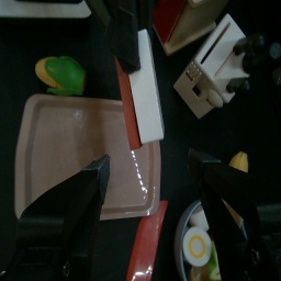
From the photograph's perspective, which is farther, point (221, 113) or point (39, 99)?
point (221, 113)

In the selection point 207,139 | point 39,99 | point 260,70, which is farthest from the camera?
point 260,70

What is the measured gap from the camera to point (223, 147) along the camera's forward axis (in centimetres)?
32.1

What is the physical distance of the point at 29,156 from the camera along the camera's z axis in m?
0.217

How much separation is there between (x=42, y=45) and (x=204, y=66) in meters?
0.250

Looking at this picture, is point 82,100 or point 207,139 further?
point 207,139

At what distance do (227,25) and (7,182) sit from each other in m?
0.333

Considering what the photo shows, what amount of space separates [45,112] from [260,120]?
407 mm

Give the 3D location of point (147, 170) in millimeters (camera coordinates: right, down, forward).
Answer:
(11, 35, 270)

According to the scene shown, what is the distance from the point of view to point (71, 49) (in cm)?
28.3

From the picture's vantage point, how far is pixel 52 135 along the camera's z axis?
23.7cm

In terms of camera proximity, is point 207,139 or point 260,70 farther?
point 260,70

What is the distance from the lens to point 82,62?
0.283m

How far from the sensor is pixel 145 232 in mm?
250

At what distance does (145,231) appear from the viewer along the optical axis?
250 mm

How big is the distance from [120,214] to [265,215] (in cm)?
19.4

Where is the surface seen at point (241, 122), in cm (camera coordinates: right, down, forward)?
(20.4, -2.8, 34.6)

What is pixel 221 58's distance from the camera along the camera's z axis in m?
0.239

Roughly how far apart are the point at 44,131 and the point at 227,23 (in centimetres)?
27.5

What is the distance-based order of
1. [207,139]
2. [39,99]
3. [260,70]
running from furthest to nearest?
[260,70], [207,139], [39,99]

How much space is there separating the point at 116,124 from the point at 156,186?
95mm

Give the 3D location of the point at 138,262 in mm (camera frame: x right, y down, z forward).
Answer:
(-2, 127, 238)

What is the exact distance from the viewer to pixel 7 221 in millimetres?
210
